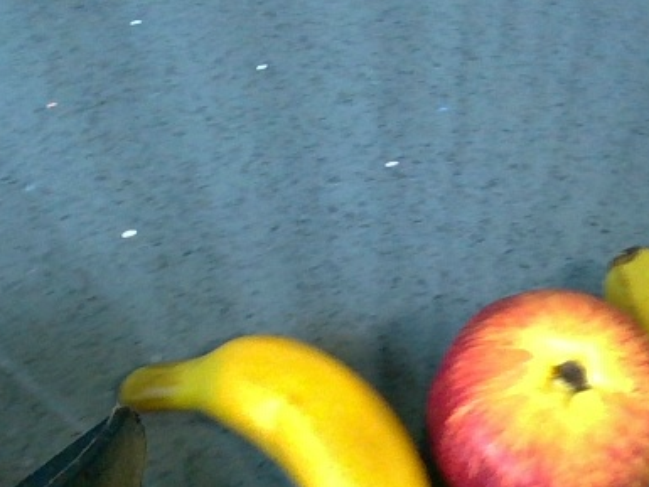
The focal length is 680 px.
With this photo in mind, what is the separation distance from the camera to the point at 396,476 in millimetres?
182

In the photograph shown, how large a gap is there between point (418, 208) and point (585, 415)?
131 millimetres

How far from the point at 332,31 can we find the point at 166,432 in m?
0.221

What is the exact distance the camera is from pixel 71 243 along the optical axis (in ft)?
0.937

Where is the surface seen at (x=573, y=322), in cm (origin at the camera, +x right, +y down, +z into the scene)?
(6.9, 2.2, 18.1)

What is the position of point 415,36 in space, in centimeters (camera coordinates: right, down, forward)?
(4.6, -10.5, 34.7)

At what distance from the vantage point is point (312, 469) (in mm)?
188

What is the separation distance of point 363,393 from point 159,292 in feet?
0.342

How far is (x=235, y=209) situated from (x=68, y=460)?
8.26 inches

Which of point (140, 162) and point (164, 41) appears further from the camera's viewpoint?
point (164, 41)

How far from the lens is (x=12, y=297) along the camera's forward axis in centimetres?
27.2

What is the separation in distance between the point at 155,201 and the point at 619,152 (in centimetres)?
20.3

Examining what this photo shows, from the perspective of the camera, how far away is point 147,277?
0.892 feet

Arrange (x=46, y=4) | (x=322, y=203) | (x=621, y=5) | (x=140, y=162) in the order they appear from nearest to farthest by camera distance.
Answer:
(x=322, y=203)
(x=140, y=162)
(x=621, y=5)
(x=46, y=4)

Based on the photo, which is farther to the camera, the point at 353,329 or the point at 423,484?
the point at 353,329

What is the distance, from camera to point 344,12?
0.362 meters

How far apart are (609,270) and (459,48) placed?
0.501 ft

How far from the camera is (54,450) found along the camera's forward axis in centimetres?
23.2

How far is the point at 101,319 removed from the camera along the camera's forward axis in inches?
10.33

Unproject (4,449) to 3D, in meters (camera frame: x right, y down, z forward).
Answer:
(-0.112, 0.072, 0.234)

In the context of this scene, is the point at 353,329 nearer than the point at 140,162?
Yes

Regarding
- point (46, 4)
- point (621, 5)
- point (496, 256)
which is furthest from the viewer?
point (46, 4)

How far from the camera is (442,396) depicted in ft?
0.610
